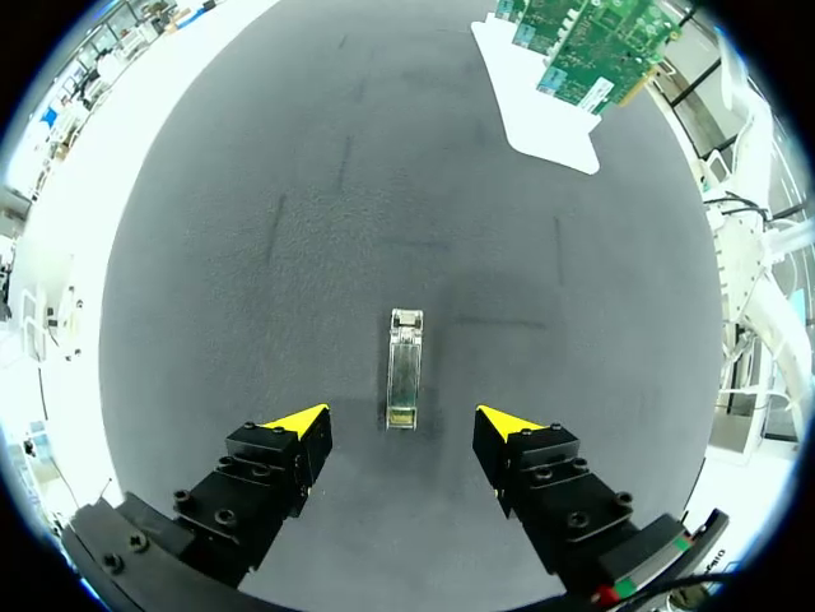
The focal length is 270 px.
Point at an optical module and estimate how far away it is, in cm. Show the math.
Position in the image: (404, 369)
Opposite edges: (387, 368), (420, 370)
Size in the image = √((420 − 387)² + (370 − 368)²) = 33 px
Real size ≈ 1.6 cm
Distance from the camera = focal length × real size ÷ size in the image = 270 × 1.6 ÷ 33 = 13.1 cm
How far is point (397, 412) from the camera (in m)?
0.12
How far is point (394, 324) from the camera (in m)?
0.13
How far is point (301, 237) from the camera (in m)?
0.13
